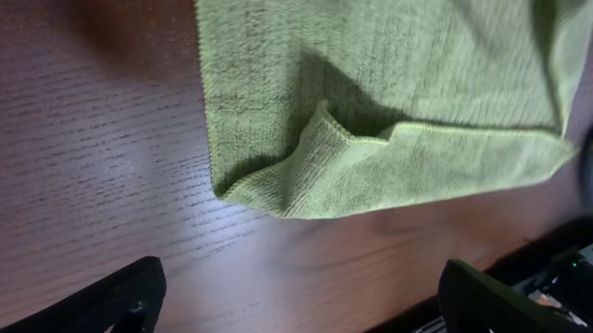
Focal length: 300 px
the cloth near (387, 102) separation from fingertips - 14 centimetres
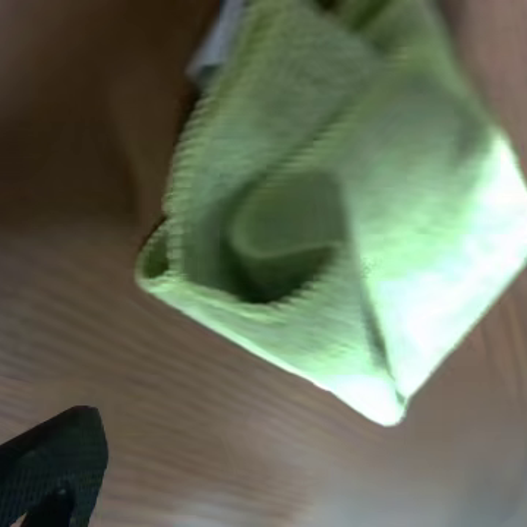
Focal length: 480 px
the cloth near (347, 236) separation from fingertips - 6 centimetres
